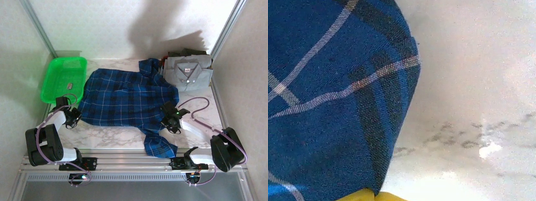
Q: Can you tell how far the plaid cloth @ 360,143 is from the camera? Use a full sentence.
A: Relative to the camera, the plaid cloth @ 360,143 sits at a depth of 10.6 cm.
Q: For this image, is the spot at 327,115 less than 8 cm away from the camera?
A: no
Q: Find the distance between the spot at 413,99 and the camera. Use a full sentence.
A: The camera is separated from the spot at 413,99 by 10.7 cm.
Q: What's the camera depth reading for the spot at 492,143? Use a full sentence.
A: In this image, the depth of the spot at 492,143 is roughly 10.9 cm.
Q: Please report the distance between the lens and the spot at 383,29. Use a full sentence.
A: From the lens, the spot at 383,29 is about 10.0 cm away.
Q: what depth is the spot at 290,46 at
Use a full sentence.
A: The range from the camera to the spot at 290,46 is 10.5 cm.
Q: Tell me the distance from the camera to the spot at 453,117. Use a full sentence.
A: The spot at 453,117 lies at roughly 10.8 cm from the camera.
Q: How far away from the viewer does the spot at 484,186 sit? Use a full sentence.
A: From where the picture was taken, the spot at 484,186 is about 11.3 cm away.
